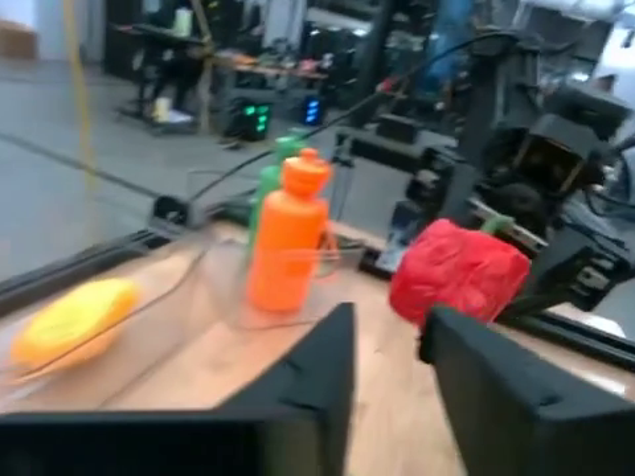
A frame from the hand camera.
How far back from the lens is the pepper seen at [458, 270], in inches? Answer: 10.5 in or so.
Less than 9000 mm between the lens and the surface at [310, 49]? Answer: yes
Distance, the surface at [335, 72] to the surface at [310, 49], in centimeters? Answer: Best guess: 38.1 cm.
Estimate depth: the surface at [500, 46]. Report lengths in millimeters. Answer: 532 mm or so.
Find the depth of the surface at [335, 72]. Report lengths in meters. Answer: 5.070 m.
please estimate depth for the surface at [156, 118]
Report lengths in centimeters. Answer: Depth: 414.6 cm.
